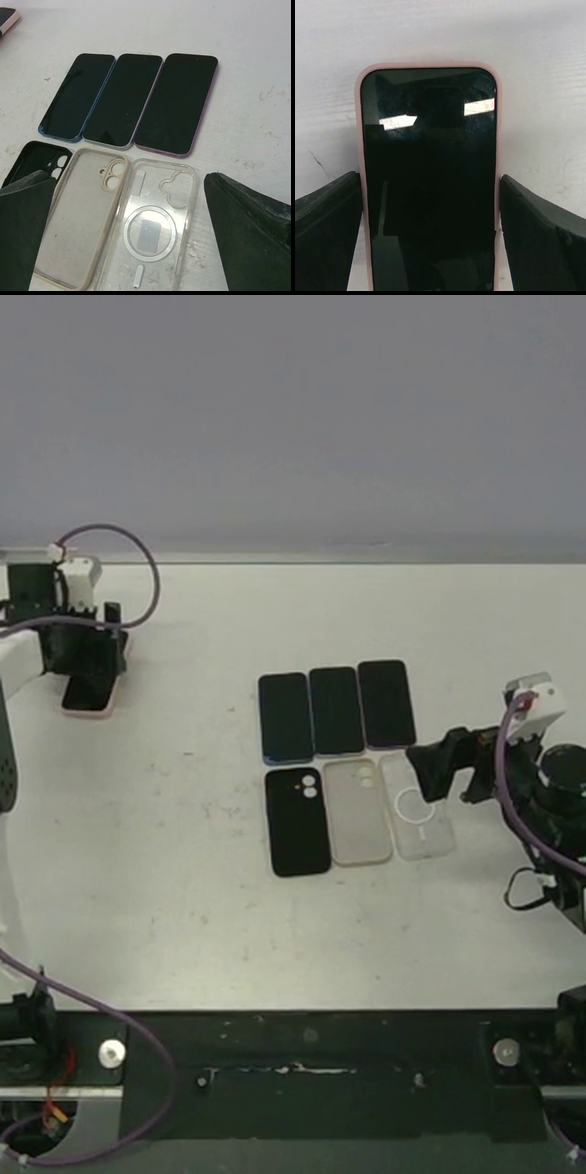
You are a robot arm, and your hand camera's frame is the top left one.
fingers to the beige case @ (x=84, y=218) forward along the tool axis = 4.3 centimetres
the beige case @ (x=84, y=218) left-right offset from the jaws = left: 5.1 centimetres
